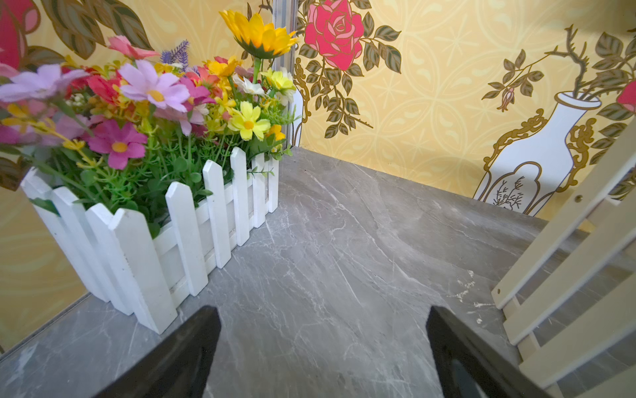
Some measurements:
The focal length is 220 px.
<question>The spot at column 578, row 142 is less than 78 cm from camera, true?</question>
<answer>Yes</answer>
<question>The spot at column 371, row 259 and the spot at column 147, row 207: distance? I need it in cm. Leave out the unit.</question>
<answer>24.6</answer>
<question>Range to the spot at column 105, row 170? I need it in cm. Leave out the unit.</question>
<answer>13.4</answer>
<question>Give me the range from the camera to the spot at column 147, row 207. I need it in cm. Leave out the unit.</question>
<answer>16.9</answer>
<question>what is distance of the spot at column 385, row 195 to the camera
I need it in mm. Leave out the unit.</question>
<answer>429</answer>
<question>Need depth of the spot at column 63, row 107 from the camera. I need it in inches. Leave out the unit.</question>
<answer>4.4</answer>
